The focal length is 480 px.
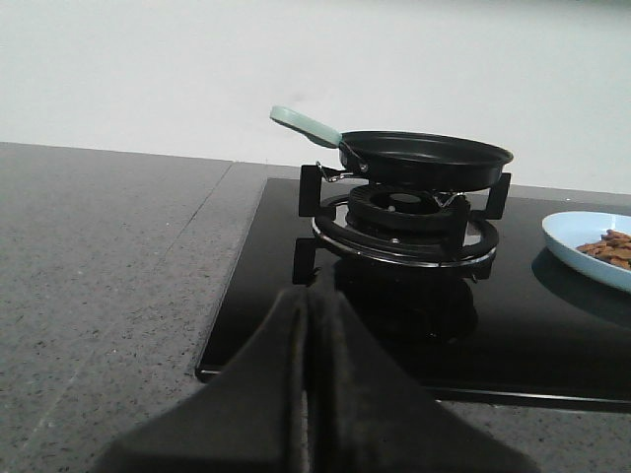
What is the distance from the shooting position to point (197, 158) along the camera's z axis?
73.6 cm

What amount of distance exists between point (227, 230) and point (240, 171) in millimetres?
232

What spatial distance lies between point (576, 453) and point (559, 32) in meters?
0.620

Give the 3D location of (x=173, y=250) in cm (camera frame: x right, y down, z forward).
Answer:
(-11.9, 3.0, 40.3)

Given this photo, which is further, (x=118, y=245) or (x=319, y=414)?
(x=118, y=245)

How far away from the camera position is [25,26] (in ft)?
2.195

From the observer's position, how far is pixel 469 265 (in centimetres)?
40.7

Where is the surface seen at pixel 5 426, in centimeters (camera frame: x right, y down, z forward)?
(-13.6, 9.2, 21.2)

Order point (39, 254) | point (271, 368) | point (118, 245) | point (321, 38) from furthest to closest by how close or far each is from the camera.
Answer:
1. point (321, 38)
2. point (118, 245)
3. point (39, 254)
4. point (271, 368)

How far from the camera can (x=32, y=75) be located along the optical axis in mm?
691

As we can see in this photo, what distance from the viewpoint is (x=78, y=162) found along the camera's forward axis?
2.138 ft

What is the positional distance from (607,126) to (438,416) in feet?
2.583

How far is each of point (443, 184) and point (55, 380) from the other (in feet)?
0.968

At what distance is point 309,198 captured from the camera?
0.449 m

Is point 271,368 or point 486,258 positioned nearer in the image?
point 271,368

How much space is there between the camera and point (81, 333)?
282 mm

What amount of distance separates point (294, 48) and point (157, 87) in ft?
0.671

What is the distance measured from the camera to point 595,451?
8.91 inches

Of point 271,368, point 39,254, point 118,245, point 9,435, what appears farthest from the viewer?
point 118,245

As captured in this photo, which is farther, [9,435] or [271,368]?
[9,435]

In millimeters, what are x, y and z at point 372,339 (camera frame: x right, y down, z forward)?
(11, 24, 94)

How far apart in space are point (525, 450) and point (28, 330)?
0.892ft

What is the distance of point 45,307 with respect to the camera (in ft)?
1.002
